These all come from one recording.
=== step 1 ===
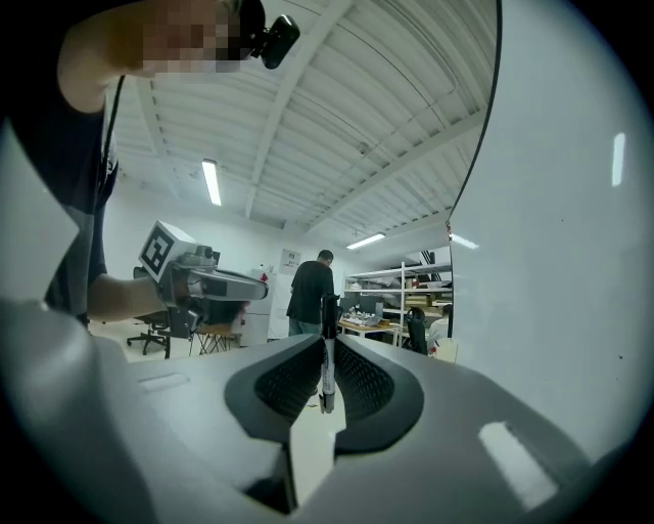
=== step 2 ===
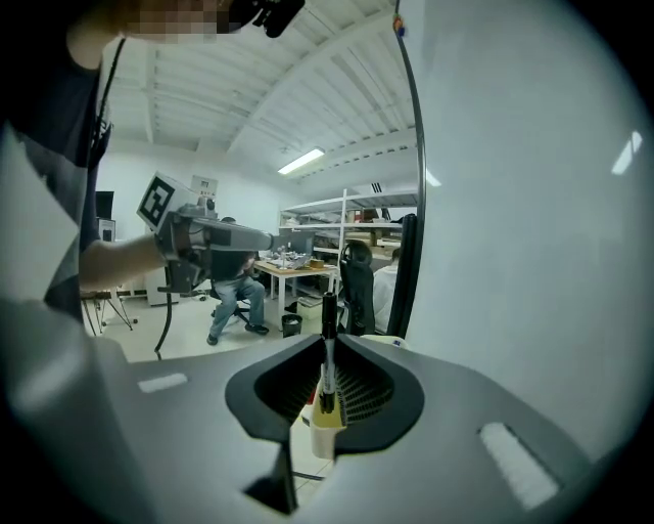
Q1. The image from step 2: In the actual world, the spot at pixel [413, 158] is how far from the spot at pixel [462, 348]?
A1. 9 feet.

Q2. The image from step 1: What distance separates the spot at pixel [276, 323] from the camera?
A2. 10 feet.

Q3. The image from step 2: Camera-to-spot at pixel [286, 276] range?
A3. 5 feet.

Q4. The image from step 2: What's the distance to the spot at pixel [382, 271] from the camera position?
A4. 4 feet.

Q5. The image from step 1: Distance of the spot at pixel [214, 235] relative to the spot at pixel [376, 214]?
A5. 11 feet.

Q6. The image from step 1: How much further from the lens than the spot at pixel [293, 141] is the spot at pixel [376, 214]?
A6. 4 feet.

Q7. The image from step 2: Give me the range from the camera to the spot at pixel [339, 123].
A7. 6 feet.

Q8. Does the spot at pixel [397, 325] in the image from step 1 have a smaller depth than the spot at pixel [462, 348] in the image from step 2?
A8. No.

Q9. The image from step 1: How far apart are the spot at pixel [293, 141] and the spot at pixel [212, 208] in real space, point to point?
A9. 8 feet.

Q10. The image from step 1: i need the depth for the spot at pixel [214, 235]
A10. 9 feet.

